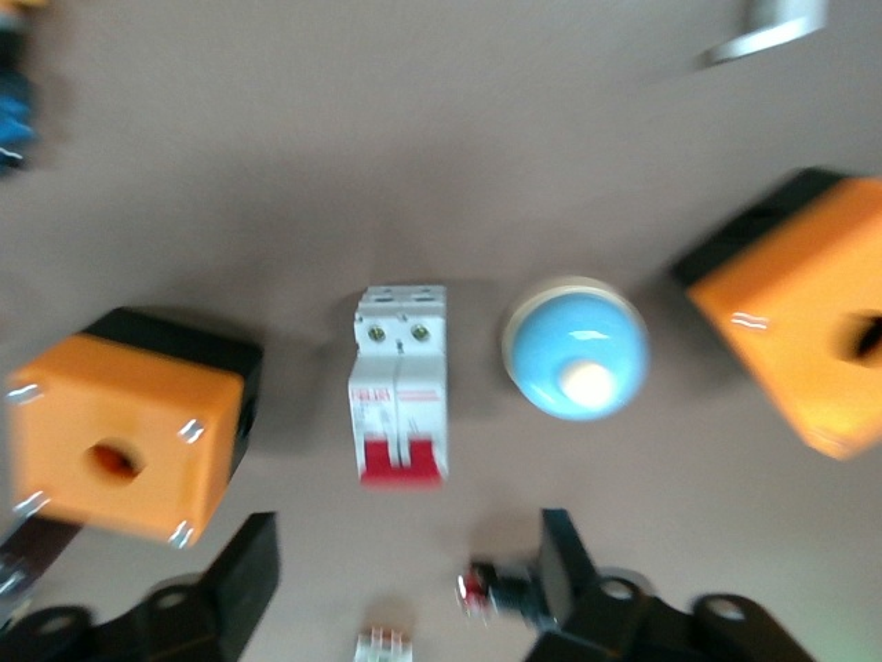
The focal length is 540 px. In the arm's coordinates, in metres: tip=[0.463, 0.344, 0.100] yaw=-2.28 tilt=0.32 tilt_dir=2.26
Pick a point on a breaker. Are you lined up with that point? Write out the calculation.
Breaker: pixel (401, 384)
Going straight down, the gripper lands at: (421, 436)
Error right in the picture ≈ -0.007 m
Error up in the picture ≈ 0.022 m
Picture right, in the arm's axes = (cos(yaw), sin(yaw)) = (cos(-2.28), sin(-2.28)) = (-0.651, -0.759)
Picture up, in the arm's axes = (-sin(yaw), cos(yaw)) = (0.759, -0.651)
Move = error right × picture right + error up × picture up = -0.007 × (-0.651, -0.759) + 0.022 × (0.759, -0.651) = (0.021, -0.009) m
Target = tip + move = (0.463, 0.344) + (0.021, -0.009) = (0.484, 0.335) m
Length of the move = √(0.021² + (-0.009)²) = 0.023 m
Lined up (within 0.02 m)? 0.023 ≥ 0.02, so no
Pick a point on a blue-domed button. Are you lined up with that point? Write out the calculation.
Blue-domed button: pixel (575, 348)
Going straight down, the gripper lands at: (421, 436)
Error right in the picture ≈ 0.062 m
Error up in the picture ≈ 0.024 m
Picture right, in the arm's axes = (cos(yaw), sin(yaw)) = (cos(-2.28), sin(-2.28)) = (-0.651, -0.759)
Picture up, in the arm's axes = (-sin(yaw), cos(yaw)) = (0.759, -0.651)
Move = error right × picture right + error up × picture up = 0.062 × (-0.651, -0.759) + 0.024 × (0.759, -0.651) = (-0.022, -0.063) m
Target = tip + move = (0.463, 0.344) + (-0.022, -0.063) = (0.441, 0.281) m
Length of the move = √((-0.022)² + (-0.063)²) = 0.067 m
Lined up (within 0.02 m)? 0.067 ≥ 0.02, so no
